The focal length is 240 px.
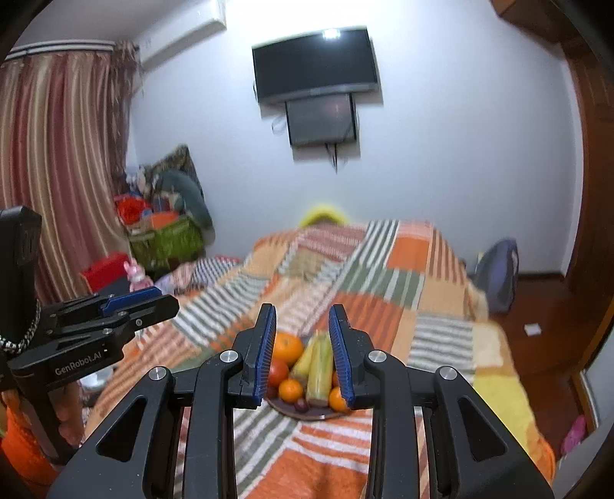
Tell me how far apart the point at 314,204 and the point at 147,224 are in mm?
1137

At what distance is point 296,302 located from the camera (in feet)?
1.787

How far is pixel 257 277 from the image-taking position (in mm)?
682

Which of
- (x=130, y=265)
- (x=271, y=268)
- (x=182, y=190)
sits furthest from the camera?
(x=182, y=190)

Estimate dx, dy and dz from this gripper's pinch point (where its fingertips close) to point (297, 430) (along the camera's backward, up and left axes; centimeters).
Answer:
(-13.3, -20.7, 0.5)

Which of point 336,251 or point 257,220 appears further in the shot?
point 257,220

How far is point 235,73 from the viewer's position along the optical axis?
4.020 feet

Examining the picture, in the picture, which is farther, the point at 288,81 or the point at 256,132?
the point at 256,132

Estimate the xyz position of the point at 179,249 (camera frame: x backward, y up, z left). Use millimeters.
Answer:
(-1532, 38, 864)

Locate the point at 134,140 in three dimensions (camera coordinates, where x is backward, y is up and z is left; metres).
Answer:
(-1.628, 1.071, 1.552)

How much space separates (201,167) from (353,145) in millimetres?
1105

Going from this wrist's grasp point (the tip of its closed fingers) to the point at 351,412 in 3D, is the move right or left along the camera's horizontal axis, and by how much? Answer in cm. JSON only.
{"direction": "right", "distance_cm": 7.1}

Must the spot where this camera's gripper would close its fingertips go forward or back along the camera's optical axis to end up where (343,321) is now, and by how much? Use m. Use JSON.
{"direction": "back", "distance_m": 0.028}

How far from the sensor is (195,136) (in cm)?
149.2

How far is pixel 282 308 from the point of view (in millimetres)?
557

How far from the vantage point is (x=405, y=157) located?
121.6 centimetres

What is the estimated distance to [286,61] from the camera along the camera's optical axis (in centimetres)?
106.5

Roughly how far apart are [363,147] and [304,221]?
2.030 ft

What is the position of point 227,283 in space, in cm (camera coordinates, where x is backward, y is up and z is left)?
(-63.9, -8.1, 20.4)

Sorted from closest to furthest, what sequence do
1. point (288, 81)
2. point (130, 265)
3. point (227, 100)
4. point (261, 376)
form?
point (261, 376) → point (130, 265) → point (288, 81) → point (227, 100)

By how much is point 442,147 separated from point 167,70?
7.048 feet

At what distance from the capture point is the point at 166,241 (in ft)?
4.692

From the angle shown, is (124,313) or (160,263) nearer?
(124,313)

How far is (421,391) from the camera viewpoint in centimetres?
6.1

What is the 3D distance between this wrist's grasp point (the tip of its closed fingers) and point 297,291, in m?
0.473

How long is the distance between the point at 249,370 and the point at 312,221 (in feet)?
4.925

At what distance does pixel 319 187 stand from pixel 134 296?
1380 millimetres
